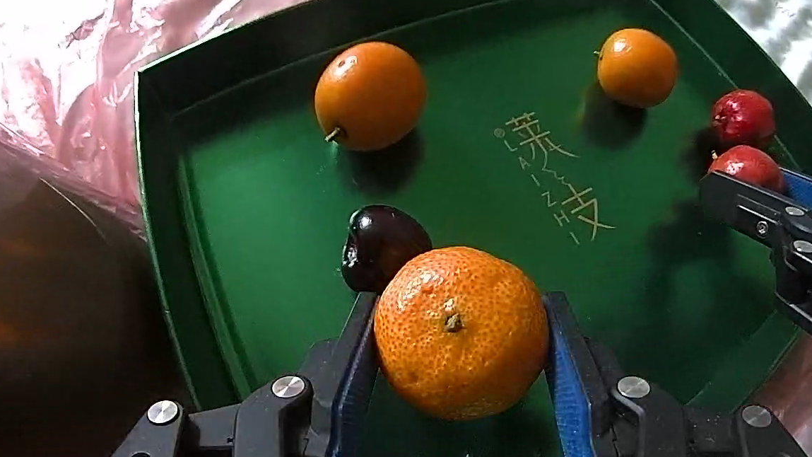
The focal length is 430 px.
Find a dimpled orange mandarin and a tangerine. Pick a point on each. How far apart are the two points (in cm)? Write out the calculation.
Dimpled orange mandarin: pixel (461, 329), depth: about 9.1 cm
Tangerine: pixel (370, 93), depth: about 14.2 cm
Difference across the image: about 7.0 cm
Depth difference = 14.2 - 9.1 = 5.1 cm
Total distance = sqrt(difference across the image^2 + depth difference^2) = sqrt(7.0^2 + 5.1^2) = 8.7 cm
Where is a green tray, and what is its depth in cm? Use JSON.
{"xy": [519, 163], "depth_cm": 17.3}
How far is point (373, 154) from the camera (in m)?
0.167
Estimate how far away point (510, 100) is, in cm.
18.8
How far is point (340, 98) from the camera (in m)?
0.141
